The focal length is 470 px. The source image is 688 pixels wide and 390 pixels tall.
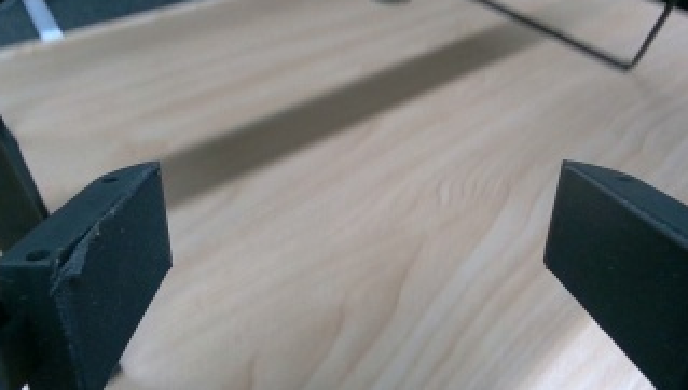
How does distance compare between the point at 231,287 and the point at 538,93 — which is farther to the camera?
the point at 538,93

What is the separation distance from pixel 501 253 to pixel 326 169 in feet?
0.40

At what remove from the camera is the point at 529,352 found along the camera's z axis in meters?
0.24

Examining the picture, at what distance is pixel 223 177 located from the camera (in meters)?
0.30

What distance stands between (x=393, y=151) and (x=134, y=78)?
8.45 inches

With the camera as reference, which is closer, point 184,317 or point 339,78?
point 184,317

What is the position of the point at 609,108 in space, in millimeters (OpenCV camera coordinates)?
(222, -73, 402)

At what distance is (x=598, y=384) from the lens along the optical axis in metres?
0.23

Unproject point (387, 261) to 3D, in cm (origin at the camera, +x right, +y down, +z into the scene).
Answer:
(2.5, 3.9, 27.6)

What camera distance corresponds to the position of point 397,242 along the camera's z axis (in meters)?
0.29

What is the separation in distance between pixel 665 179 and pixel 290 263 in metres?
0.27

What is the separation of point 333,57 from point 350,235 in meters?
0.20

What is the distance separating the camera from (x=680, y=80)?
0.44 m

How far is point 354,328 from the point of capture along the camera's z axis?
0.806 feet

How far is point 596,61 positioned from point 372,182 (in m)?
0.29

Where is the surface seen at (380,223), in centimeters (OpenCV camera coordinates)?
(2.2, 1.7, 29.5)

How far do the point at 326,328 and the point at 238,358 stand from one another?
1.84 inches

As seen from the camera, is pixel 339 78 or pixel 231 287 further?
pixel 339 78

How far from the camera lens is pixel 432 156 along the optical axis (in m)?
0.34

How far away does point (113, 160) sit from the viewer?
30.4cm

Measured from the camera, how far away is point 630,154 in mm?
361
